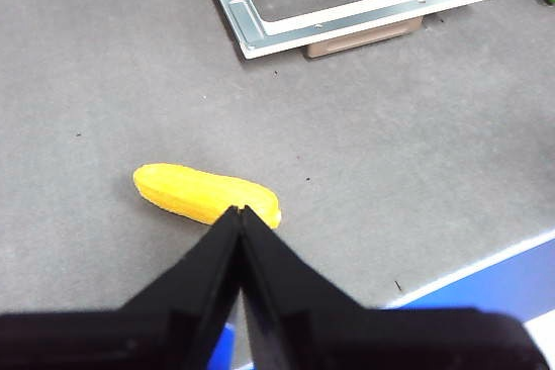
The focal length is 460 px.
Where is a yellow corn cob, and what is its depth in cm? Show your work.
Location: (198, 195)
Endpoints: (135, 181), (280, 213)
Span in pixels = √((280 - 135)² + (213 - 181)²) = 148 px
Actual span ≈ 12.8 cm
Distance = focal length · actual span / span in pixels = 460 · 12.8 / 148 = 39.8 cm
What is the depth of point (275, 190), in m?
0.42
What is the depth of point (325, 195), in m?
0.42
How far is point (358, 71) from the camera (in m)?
0.50
